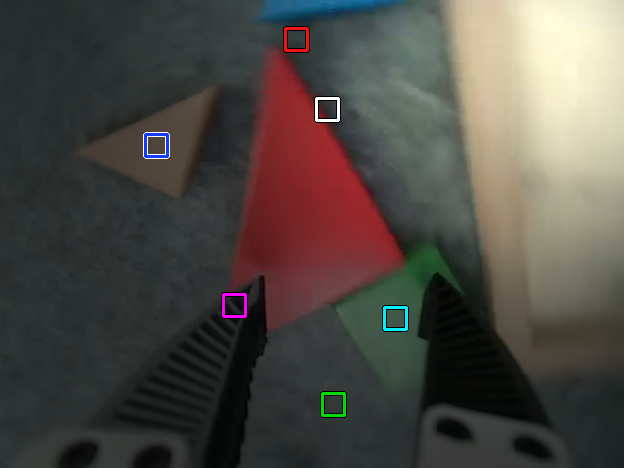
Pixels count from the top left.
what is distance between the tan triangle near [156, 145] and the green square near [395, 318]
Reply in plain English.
Roughly 8.7 cm in a straight line.
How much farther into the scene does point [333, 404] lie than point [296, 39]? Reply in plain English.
Around 3.1 cm deeper.
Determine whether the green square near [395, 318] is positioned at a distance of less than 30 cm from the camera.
yes
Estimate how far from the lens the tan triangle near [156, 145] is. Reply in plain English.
The camera is 12.8 cm from the tan triangle near [156, 145].
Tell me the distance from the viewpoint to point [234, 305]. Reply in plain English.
Around 11.4 cm.
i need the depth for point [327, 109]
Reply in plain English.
I'd say 12.7 cm.
